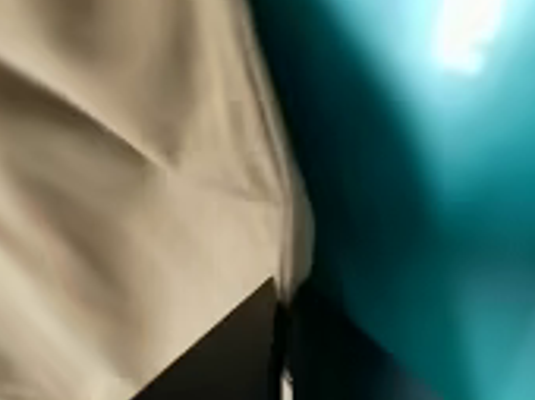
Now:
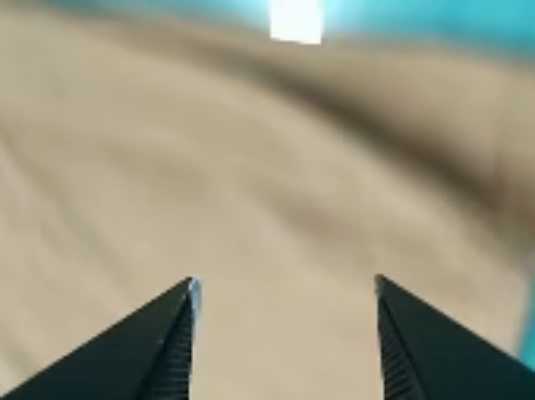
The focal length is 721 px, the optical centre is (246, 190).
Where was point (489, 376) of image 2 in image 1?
on the gripper
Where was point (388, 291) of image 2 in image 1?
on the gripper
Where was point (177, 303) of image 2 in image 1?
on the gripper
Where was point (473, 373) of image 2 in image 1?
on the gripper
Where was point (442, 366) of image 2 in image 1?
on the gripper
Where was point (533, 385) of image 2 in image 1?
on the gripper
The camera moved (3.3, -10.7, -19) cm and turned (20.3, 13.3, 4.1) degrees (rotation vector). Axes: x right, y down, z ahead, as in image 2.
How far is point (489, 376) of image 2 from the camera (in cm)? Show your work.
Same point in image 1: it moves with the camera, so can't triangulate
Estimated depth ~ 11.4 cm
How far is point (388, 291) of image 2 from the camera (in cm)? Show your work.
Same point in image 1: it moves with the camera, so can't triangulate
Estimated depth ~ 15.7 cm
